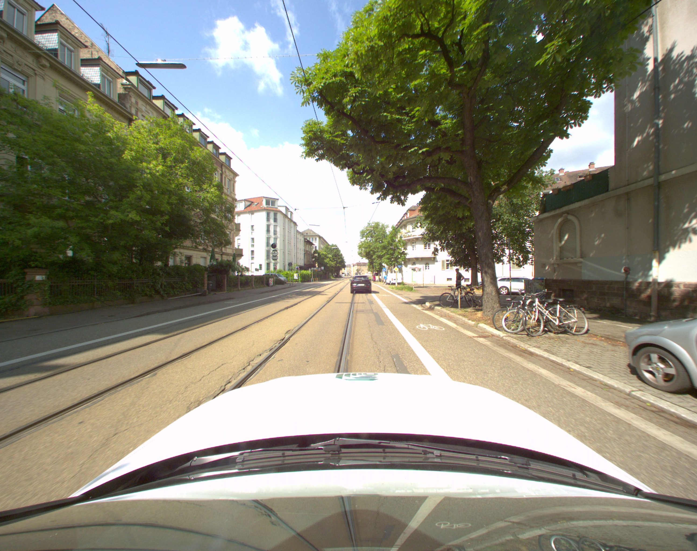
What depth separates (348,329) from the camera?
751 centimetres

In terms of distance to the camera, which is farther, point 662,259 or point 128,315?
point 128,315

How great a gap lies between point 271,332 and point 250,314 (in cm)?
353

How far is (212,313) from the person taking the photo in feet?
35.4

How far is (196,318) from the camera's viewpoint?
9489 mm

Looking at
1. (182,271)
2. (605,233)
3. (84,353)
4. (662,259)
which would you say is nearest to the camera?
(84,353)

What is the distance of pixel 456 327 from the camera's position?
7816 mm

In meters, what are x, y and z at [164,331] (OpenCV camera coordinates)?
(-5.23, 1.57, 7.22)

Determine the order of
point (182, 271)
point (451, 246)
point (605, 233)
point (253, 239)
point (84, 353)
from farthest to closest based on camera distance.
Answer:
point (253, 239), point (451, 246), point (182, 271), point (605, 233), point (84, 353)

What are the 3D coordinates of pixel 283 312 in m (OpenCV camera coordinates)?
(-2.87, 1.57, 10.64)

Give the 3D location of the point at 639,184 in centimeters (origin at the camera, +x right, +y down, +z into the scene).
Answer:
(877, -270, 800)

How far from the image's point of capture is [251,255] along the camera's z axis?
57021 mm

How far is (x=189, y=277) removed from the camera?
1770 cm

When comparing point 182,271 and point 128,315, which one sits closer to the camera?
point 128,315

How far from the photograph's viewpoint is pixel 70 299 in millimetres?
10373

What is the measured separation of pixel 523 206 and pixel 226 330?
883 inches

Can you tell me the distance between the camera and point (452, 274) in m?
41.1

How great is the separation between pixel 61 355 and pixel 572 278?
15.6 meters

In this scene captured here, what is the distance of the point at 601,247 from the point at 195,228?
1935 cm

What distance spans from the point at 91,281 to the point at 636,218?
810 inches

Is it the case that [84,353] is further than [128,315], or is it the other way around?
[128,315]

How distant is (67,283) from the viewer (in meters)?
10.3

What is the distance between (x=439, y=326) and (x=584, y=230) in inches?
289
